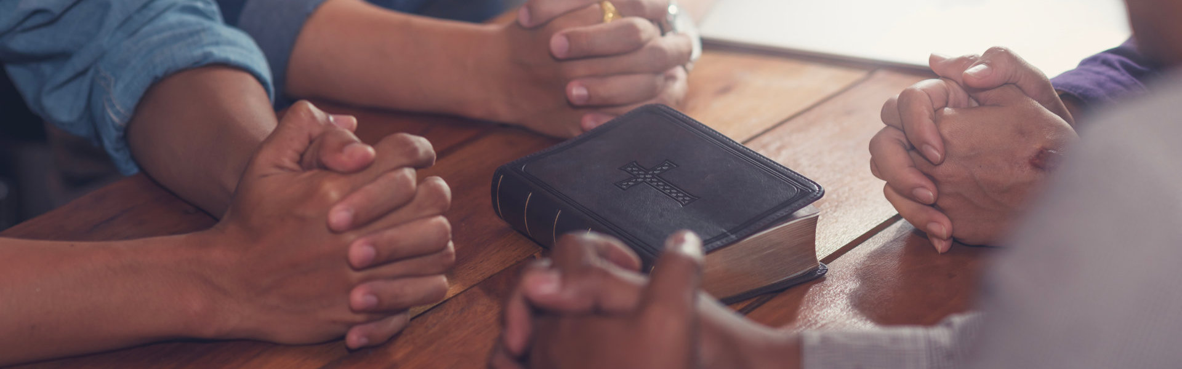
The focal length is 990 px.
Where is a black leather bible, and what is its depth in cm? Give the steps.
Position in the image: (669, 198)
Endpoints: (497, 169), (813, 229)
Span in pixels = √((813 - 497)² + (229 - 169)²) = 322 px
Real span ≈ 15.5 cm
Distance = focal length × real span / span in pixels = 990 × 15.5 / 322 = 47.7 cm
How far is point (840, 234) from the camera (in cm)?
49.9
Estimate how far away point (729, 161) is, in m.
0.496
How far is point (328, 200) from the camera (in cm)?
43.6
